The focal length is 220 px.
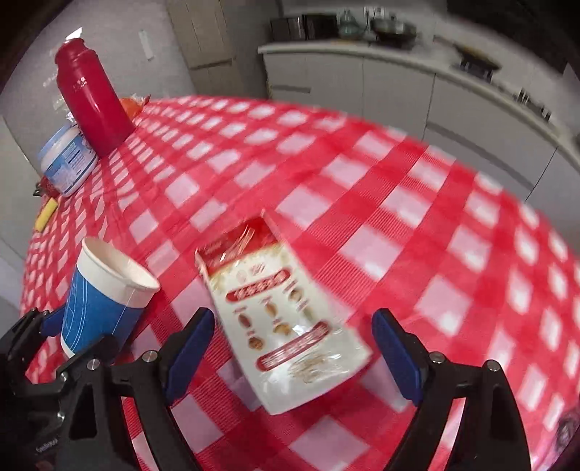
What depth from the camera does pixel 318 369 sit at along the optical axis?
0.103 meters

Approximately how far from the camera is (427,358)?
0.068m

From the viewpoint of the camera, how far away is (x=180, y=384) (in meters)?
0.067

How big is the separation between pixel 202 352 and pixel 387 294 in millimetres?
109

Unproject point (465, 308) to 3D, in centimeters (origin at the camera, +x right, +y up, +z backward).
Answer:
(11.2, -3.8, -10.8)

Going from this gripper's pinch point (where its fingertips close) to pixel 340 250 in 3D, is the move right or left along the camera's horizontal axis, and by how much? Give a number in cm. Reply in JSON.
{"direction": "right", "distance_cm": 3.1}

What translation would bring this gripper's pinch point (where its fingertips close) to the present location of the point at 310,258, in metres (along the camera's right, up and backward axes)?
(0.011, 0.031, -0.017)

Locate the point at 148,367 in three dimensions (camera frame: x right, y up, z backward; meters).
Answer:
(-0.054, -0.044, -0.061)

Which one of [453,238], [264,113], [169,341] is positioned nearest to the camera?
[169,341]

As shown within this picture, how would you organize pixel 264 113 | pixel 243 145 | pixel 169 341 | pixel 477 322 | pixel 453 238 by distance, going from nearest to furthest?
pixel 169 341 → pixel 477 322 → pixel 453 238 → pixel 243 145 → pixel 264 113

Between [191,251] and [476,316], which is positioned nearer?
[476,316]

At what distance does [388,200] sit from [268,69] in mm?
1849

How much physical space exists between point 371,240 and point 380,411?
0.109 m

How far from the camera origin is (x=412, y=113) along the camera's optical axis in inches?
37.57

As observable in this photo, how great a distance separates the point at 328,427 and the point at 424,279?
0.350 feet

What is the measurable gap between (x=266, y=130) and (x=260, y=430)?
0.289 meters

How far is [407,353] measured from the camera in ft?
0.239

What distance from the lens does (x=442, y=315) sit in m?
0.111

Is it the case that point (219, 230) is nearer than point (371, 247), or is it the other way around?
point (371, 247)

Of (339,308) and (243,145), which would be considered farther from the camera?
(243,145)

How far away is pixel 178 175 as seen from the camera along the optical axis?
22.3 cm

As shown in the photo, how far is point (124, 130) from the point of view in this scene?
1.224ft

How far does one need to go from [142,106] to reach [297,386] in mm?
944

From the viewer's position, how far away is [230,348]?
4.79 inches

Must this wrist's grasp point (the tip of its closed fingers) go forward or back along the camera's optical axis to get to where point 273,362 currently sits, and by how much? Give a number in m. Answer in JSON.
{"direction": "back", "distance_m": 0.022}

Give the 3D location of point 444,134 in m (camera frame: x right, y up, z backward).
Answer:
(0.848, 0.647, -0.907)

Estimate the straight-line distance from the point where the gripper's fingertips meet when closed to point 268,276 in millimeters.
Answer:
27
